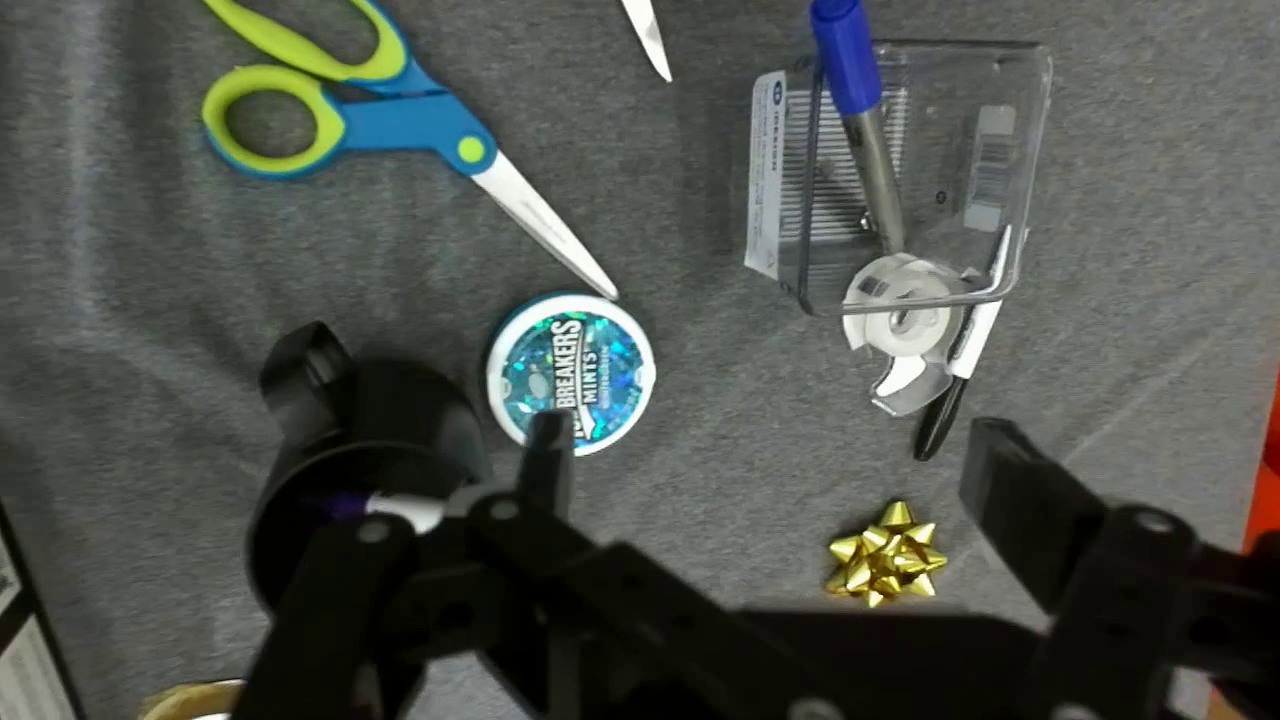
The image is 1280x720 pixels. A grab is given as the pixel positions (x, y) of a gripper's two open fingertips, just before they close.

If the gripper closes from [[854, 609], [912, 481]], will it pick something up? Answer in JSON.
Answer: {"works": true}

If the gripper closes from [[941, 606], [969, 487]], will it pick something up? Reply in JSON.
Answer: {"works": false, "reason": "slips"}

